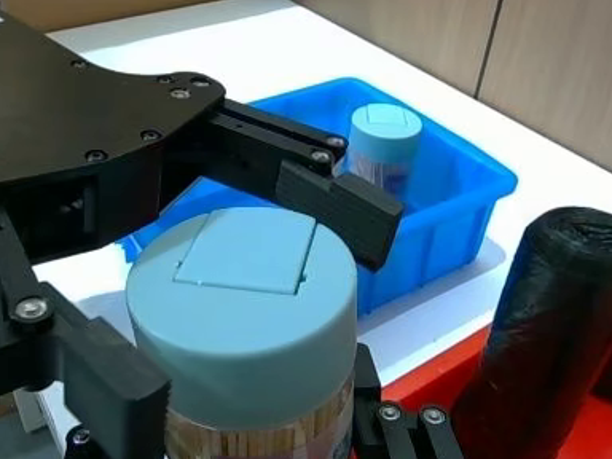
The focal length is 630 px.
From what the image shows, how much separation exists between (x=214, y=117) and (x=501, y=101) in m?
0.54

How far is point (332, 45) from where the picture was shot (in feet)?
2.47

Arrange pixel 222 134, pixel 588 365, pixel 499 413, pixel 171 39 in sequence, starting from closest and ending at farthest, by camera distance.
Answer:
pixel 222 134, pixel 588 365, pixel 499 413, pixel 171 39

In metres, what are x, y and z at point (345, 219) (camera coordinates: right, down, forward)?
(0.009, -0.003, 0.155)

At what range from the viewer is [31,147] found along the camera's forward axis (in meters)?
0.13

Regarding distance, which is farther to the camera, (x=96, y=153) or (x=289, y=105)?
(x=289, y=105)

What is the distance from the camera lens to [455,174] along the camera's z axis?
461 millimetres

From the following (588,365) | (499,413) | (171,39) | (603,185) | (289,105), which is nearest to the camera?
(588,365)

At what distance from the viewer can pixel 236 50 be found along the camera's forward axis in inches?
28.51

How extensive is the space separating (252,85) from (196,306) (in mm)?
569

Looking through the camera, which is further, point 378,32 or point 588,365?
point 378,32

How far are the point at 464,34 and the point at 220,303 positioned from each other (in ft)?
1.98

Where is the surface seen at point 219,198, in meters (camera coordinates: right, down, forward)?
(-0.069, -0.025, 0.489)

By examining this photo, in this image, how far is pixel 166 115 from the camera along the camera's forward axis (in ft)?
0.50

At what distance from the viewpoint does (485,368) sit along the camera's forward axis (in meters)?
0.27

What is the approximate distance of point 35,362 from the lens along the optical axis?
103mm

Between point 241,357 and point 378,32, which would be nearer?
point 241,357

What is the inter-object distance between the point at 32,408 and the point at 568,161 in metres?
0.86

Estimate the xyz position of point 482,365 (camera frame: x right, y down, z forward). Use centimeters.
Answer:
(7.2, 5.6, 27.5)

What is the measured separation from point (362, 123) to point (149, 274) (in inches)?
13.19

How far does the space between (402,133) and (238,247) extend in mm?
321

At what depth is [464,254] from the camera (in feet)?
1.49

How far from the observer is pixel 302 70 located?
27.21 inches
